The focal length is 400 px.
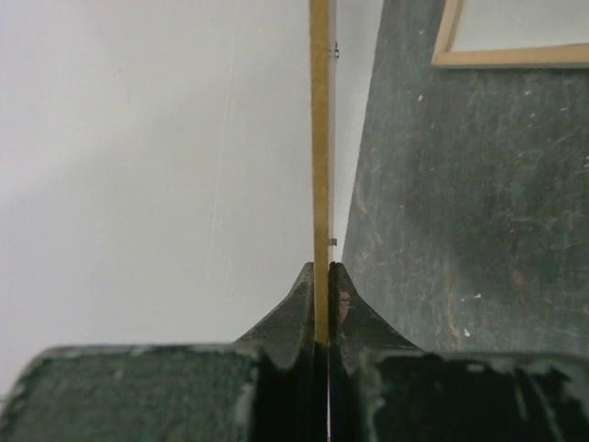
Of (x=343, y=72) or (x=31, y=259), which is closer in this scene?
(x=31, y=259)

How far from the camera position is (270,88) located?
0.67m

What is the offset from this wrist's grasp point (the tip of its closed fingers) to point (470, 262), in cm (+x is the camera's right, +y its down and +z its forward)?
(19.5, 3.0, 29.9)

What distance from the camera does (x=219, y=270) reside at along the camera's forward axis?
0.70 metres

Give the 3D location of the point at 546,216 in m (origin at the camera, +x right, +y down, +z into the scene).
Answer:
(0.244, -0.004, 0.363)

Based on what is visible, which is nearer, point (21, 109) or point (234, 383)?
point (234, 383)

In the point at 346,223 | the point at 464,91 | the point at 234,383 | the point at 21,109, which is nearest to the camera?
the point at 234,383

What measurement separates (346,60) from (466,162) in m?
0.33

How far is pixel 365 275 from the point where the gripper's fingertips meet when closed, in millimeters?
527

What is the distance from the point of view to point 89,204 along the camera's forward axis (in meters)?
0.61

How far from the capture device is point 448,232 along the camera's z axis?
1.591ft

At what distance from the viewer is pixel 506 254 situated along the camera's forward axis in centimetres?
40.3

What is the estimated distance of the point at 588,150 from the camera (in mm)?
328

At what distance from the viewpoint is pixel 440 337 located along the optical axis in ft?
1.60

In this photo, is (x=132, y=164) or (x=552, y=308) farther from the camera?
(x=132, y=164)

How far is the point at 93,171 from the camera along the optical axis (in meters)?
0.61

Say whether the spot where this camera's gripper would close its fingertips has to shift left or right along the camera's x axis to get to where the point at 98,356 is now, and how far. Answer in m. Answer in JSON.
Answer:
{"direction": "left", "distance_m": 0.028}

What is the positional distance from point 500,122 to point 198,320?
1.842ft

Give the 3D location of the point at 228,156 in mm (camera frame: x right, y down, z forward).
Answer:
(-106, -106, 665)

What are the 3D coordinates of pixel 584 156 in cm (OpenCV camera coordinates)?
(26.0, -5.8, 33.2)

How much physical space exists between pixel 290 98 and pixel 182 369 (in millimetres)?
680

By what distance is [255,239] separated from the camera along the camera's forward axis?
70.8 centimetres

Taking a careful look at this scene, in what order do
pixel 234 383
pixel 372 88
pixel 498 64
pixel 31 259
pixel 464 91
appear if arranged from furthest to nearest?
1. pixel 372 88
2. pixel 31 259
3. pixel 464 91
4. pixel 498 64
5. pixel 234 383

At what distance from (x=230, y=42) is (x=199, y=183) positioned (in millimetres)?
227

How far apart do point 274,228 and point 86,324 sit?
1.091 ft

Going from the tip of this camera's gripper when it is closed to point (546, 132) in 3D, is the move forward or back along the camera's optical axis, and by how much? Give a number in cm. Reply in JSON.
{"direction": "forward", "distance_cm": 22.0}

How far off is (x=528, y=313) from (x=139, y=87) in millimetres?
588
